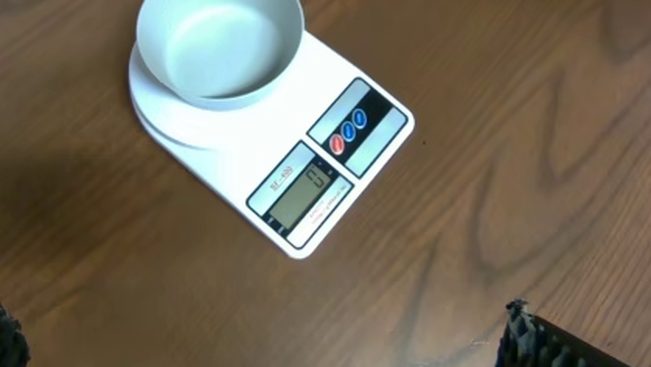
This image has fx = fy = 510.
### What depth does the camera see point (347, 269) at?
0.394 m

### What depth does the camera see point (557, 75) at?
0.461 m

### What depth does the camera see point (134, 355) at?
0.359 m

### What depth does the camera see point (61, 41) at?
0.425 m

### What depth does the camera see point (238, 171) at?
0.384 m

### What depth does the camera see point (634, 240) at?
0.424 m

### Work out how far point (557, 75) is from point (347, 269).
0.253 m

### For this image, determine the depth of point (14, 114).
0.402 m

